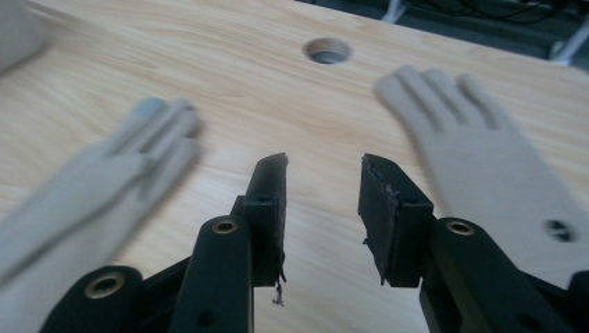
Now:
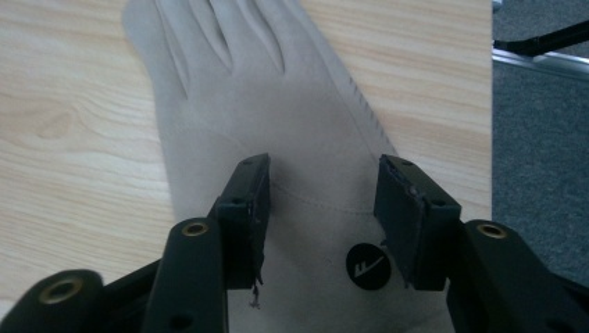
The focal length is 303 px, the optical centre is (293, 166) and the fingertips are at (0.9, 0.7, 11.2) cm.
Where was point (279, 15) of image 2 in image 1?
[487, 100]
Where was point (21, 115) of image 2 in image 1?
[325, 129]
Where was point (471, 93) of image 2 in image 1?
out of view
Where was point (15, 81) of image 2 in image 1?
[316, 110]
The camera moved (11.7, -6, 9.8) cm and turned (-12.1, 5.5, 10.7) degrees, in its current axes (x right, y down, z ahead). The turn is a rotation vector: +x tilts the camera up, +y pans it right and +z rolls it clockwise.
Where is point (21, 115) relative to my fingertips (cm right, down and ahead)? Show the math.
Same point in image 1: (325, 129)
Lens distortion: small
With the camera's turn undone = (325, 129) rotated by (12.1, -5.5, -10.7) degrees = (283, 59)
Disparity in x = 283 - 21 = 262 px
Pixels from centre = 283 - 293 = -10 px
Depth = (focal length * move right - pixels from centre * move ahead) / disparity = (303 * 11.7 - (-10) * 9.8) / 262 = (3545.1 - (-98)) / 262 = 3643.1 / 262 = 13.9 cm
Right of the camera = (x - centre x) * depth / focal length = (21 - 293) * 13.9 / 303 = -12.5 cm
Down from the camera = (y - centre y) * depth / focal length = (115 - 166) * 13.9 / 303 = -2.3 cm
Offset = (right, down, depth) - fingertips = (-12.5, -2.3, 13.9) - (0.9, 0.7, 11.2) = (-13.4, -3.0, 2.7) cm
Between the fingers? no
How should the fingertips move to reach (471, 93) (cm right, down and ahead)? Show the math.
Same point in image 1: out of view, so can't triangulate
Depth by eye: about 13.9 cm
Right of the camera = (x - centre x) * depth / focal length = (471 - 293) * 13.9 / 303 = 8.2 cm
Down from the camera = (y - centre y) * depth / focal length = (93 - 166) * 13.9 / 303 = -3.3 cm
Offset = (right, down, depth) - fingertips = (8.2, -3.3, 13.9) - (0.9, 0.7, 11.2) = (7.3, -4.0, 2.7) cm
Between the fingers? no
